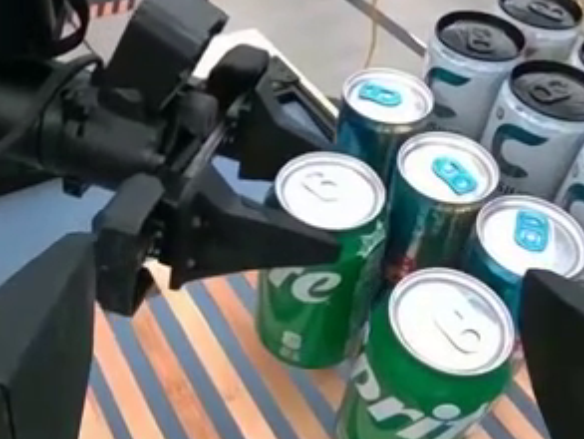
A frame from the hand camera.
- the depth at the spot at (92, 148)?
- 0.31 m
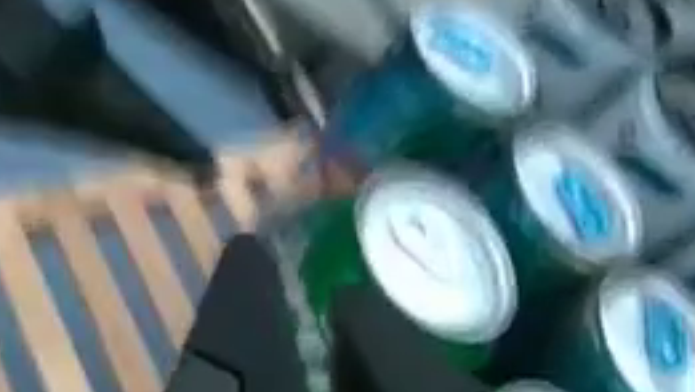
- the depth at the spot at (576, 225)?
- 0.28 m
